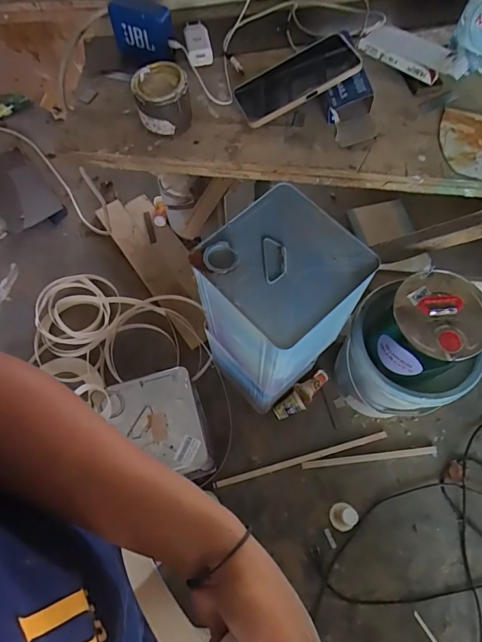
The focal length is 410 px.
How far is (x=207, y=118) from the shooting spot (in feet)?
1.938

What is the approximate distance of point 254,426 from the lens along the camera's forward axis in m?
1.260

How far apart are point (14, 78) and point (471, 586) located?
5.436 feet

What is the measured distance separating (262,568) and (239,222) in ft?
1.826

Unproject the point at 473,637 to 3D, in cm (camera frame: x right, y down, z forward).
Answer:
(59.9, 81.5, 105.1)

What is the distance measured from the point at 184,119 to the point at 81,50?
0.351 metres

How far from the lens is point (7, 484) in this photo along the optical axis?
0.277m

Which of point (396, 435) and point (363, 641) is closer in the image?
point (363, 641)

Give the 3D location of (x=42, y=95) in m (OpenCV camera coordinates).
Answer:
(-0.447, -0.507, 0.918)

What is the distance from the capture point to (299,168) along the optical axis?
0.557 meters

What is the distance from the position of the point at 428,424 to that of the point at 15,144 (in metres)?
1.871

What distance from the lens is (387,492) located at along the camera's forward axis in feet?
3.883

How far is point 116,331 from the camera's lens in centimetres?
136.6

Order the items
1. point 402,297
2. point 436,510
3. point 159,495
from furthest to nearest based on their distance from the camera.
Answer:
point 436,510 → point 402,297 → point 159,495

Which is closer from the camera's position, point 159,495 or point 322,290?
point 159,495

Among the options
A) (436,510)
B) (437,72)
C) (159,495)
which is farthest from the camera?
(436,510)

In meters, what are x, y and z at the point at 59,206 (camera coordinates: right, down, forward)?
(-0.685, -0.432, 1.542)

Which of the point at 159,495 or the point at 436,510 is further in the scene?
the point at 436,510

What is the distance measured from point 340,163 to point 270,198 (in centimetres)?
19.3

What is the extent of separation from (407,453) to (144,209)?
123.3 centimetres

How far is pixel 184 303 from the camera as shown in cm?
137.3

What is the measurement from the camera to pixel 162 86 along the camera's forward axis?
21.37 inches

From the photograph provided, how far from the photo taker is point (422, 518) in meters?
1.154
